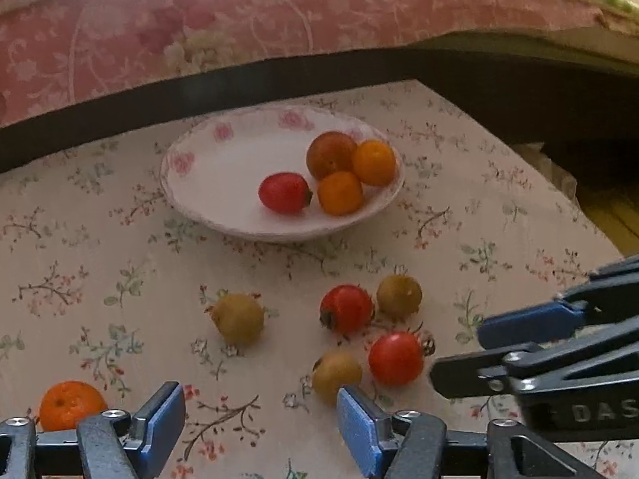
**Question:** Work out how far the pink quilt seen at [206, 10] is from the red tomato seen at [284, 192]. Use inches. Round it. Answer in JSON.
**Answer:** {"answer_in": 9}

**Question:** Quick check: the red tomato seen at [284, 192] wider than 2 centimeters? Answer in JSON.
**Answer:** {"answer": true}

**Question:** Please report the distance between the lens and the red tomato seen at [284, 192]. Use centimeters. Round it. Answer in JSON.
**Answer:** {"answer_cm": 30}

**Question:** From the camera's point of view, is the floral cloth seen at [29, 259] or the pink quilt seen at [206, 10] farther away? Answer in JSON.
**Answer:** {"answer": "pink quilt"}

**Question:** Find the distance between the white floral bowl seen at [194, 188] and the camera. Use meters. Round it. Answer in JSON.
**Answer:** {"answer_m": 0.33}

